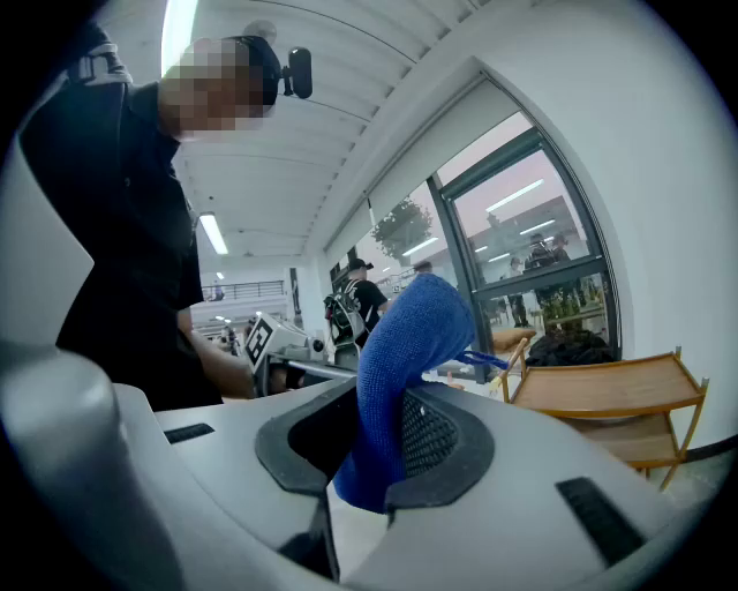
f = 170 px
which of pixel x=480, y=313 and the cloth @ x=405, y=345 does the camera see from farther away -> pixel x=480, y=313
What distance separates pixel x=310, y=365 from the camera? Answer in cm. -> 18.8 cm
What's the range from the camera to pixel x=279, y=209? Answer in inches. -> 92.4 in
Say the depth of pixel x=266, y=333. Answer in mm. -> 208 mm
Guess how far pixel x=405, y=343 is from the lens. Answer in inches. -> 3.6 in
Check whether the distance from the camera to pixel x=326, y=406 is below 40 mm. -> no
